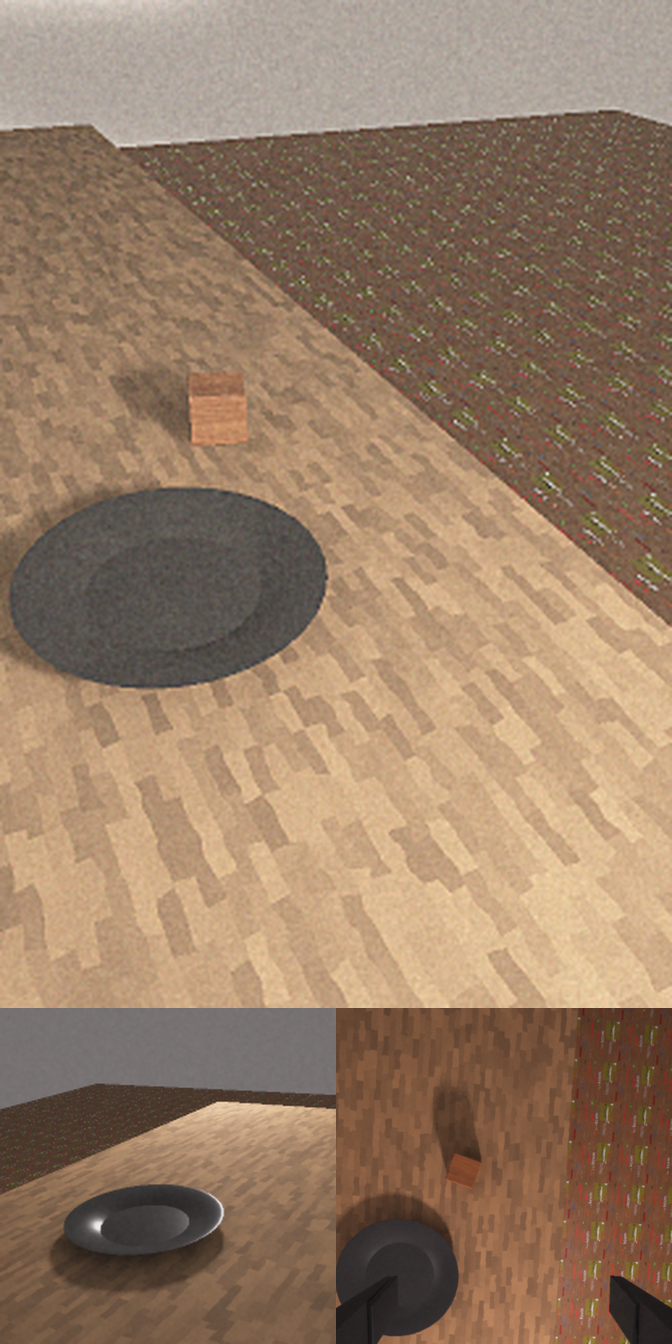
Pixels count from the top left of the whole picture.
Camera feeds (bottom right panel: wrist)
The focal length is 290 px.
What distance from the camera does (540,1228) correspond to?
466mm

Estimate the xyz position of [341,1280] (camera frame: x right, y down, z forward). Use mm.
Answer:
(-235, 152, 433)

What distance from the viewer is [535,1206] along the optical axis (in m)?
0.463

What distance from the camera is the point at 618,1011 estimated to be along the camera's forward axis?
128.3 cm

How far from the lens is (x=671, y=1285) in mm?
1373

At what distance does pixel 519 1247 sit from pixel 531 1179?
11.0cm

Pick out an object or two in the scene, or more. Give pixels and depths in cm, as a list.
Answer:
- plate [407, 1260]: 44.8 cm
- cube [463, 1170]: 41.2 cm

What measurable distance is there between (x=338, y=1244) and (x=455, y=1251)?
0.564ft

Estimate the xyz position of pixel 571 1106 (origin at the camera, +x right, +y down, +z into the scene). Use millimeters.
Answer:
(105, -109, 459)

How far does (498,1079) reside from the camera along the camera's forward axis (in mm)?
448

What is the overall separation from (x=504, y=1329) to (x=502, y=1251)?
127 mm

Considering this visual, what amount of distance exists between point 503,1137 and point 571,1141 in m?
0.902

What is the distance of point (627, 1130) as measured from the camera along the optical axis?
51.79 inches

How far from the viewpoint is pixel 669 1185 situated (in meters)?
1.345

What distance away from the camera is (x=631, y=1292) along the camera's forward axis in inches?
4.62
